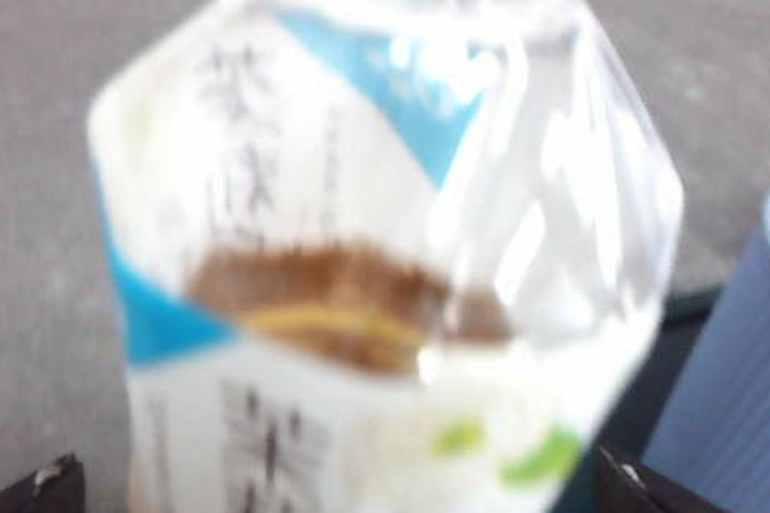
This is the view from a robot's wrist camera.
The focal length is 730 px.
How far do I shift left or right to line up with the blue cup, in centimeters? Right: 10.7cm.
How far back from the lens is the blue cup, in centimeters? 19.4cm.
